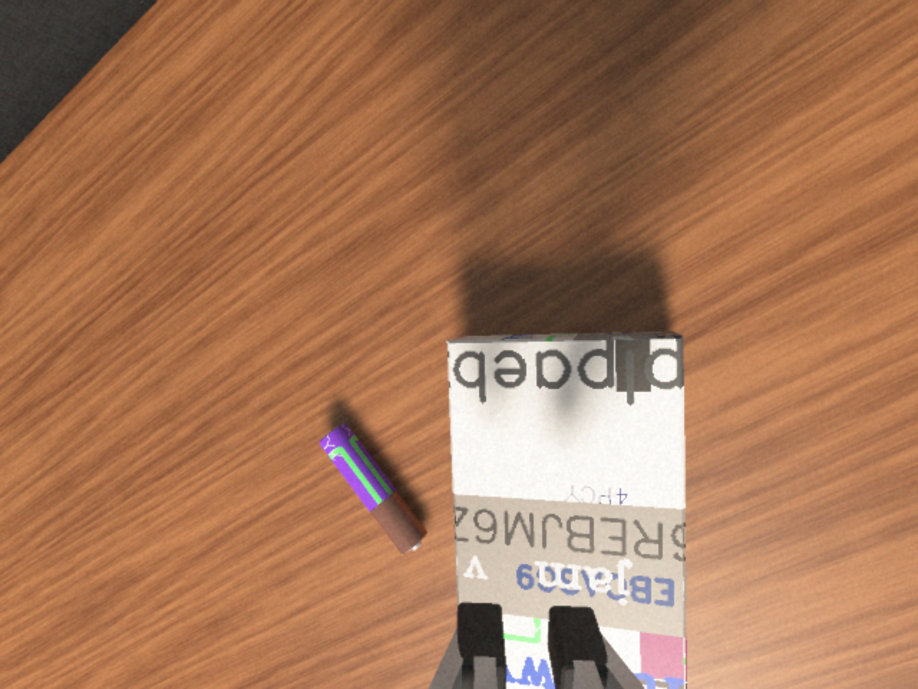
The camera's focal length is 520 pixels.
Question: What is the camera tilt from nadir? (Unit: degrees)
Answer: 17

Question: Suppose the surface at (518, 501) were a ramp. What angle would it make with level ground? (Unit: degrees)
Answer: 0

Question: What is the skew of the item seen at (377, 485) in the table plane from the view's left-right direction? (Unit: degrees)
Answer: 49

